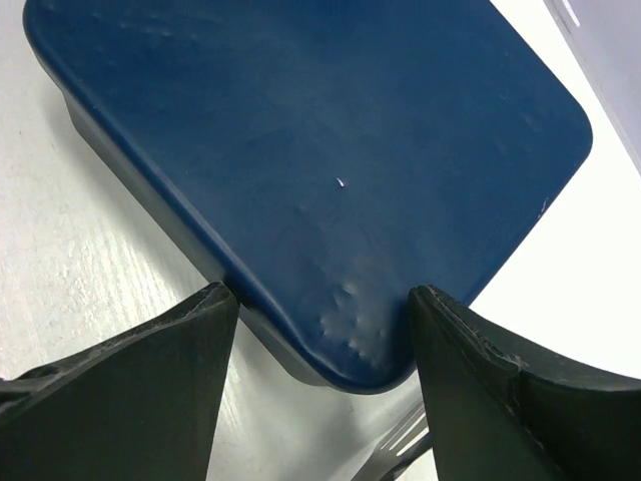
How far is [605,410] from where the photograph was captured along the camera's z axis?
4.6 cm

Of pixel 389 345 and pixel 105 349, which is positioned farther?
pixel 389 345

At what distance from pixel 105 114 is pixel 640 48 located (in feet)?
1.316

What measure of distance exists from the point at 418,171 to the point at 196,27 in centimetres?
9.4

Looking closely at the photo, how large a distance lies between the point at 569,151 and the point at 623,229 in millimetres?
150

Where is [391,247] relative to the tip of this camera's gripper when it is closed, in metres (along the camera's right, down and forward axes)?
(0.024, -0.016, 0.003)

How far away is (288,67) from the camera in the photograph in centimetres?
15.8

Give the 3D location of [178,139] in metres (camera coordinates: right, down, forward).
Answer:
(-0.044, -0.031, 0.136)

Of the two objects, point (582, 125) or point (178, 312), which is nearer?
point (178, 312)

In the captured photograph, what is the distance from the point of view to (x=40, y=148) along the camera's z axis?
7.42 inches

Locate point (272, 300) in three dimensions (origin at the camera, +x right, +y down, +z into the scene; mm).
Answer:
(-14, 18, 131)

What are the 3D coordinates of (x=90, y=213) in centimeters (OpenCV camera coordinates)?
(-9.8, -1.1, 18.8)

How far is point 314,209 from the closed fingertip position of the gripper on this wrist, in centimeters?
2.8

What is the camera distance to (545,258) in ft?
0.879

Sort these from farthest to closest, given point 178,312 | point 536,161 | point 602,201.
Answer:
1. point 602,201
2. point 536,161
3. point 178,312

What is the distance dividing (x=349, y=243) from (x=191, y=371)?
0.066m

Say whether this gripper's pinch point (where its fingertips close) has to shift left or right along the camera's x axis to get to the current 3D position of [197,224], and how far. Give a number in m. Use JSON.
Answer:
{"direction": "left", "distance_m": 0.037}

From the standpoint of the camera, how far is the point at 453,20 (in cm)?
19.3

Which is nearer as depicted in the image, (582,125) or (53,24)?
(53,24)

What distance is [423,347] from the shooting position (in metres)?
0.129

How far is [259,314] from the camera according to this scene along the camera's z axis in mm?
133

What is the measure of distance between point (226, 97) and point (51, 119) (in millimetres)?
100

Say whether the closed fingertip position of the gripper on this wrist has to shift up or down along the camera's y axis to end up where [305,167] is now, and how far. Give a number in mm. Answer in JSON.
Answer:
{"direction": "up", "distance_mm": 43}

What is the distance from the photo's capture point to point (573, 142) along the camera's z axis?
0.198 metres

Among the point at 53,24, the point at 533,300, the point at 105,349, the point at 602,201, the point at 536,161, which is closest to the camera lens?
the point at 105,349

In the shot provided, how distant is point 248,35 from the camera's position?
156 millimetres

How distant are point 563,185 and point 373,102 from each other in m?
0.095
